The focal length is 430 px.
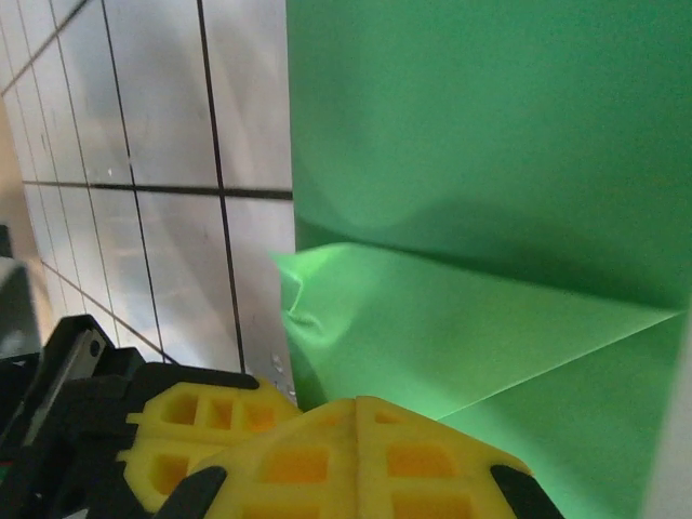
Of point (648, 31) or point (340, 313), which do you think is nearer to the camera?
point (648, 31)

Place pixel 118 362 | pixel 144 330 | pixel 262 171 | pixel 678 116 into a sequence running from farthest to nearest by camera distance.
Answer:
pixel 144 330
pixel 118 362
pixel 262 171
pixel 678 116

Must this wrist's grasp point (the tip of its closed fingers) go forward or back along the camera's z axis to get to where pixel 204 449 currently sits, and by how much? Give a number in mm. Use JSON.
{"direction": "forward", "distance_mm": 26}

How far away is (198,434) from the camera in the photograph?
0.122 meters

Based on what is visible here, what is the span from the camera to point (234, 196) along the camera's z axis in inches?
6.23

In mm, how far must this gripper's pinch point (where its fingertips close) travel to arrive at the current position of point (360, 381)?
31

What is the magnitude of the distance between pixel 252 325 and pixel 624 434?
0.127 metres

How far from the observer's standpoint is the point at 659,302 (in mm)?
68

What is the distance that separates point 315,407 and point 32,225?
22.45 inches

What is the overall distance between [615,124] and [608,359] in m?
0.040

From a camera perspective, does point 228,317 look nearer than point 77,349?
No

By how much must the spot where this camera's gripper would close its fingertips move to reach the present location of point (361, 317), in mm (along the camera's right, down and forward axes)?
(2, -20, 26)

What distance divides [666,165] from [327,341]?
0.094 m

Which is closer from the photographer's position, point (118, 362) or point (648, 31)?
point (648, 31)

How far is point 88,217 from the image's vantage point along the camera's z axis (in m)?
0.326

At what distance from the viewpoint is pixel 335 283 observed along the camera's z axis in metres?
0.121

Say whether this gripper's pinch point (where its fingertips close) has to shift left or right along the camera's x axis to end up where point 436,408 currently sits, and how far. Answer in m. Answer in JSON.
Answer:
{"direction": "right", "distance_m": 0.020}

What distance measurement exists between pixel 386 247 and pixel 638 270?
5.4cm

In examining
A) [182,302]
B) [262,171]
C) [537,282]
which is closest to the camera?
[537,282]

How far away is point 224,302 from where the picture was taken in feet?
0.601

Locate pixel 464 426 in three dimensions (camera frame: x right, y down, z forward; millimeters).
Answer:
(28, 39, 101)

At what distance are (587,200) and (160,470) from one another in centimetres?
12.0

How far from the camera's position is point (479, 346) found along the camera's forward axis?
94 mm

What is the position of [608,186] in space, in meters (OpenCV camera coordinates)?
(0.043, -0.013, 0.070)

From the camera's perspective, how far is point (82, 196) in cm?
32.3

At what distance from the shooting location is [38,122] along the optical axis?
383 millimetres

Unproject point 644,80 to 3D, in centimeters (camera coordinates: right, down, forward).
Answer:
(4.5, -2.8, 6.3)
